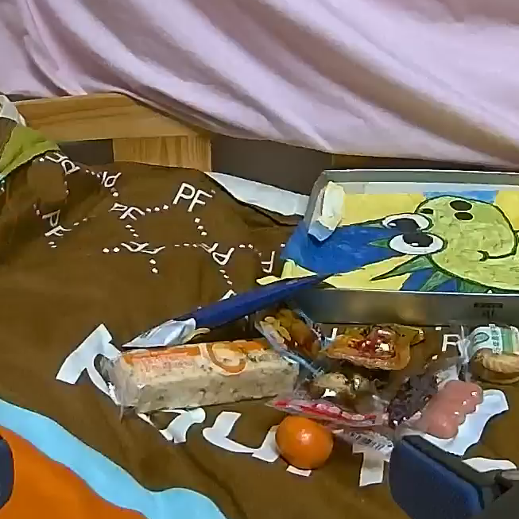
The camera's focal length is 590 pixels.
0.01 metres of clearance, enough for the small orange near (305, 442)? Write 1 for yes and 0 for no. 0
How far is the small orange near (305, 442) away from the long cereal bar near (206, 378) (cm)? about 7.9 centimetres
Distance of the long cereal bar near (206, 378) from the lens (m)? about 0.366 metres
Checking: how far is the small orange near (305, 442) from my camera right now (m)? about 0.317 metres
